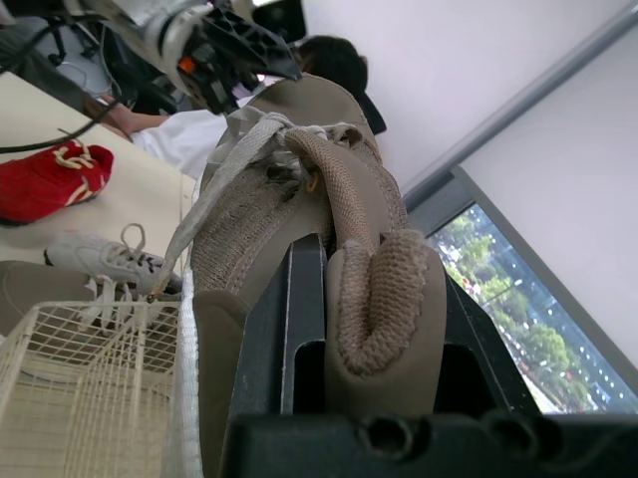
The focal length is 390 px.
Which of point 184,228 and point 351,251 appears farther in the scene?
point 184,228

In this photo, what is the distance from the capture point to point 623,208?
85.8 centimetres

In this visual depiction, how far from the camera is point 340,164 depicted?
106 millimetres

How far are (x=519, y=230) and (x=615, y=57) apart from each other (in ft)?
1.473

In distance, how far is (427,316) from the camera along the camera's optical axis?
0.059 m

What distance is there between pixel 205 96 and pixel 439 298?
0.274 metres

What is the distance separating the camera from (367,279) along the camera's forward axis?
68 mm

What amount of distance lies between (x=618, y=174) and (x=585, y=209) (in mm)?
98

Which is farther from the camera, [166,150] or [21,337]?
[166,150]

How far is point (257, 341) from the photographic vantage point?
6.1cm

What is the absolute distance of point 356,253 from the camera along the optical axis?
71 mm

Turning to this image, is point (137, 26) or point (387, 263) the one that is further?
point (137, 26)

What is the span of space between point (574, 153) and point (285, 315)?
1.084m

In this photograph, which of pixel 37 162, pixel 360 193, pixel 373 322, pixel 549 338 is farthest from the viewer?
pixel 549 338

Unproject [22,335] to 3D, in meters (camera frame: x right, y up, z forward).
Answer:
(-0.224, -0.074, 0.293)

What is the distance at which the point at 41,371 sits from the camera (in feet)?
1.129

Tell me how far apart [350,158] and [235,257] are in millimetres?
44

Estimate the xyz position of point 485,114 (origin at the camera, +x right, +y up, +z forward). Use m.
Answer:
(0.449, 0.335, 1.046)

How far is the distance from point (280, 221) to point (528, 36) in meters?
1.140

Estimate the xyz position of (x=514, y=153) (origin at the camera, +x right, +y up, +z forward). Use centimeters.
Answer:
(50.5, 21.8, 100.3)

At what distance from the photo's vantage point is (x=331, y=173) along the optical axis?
0.104m

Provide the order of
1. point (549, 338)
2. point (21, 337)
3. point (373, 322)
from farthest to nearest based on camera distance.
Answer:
point (549, 338) > point (21, 337) > point (373, 322)

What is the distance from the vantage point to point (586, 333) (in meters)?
0.875
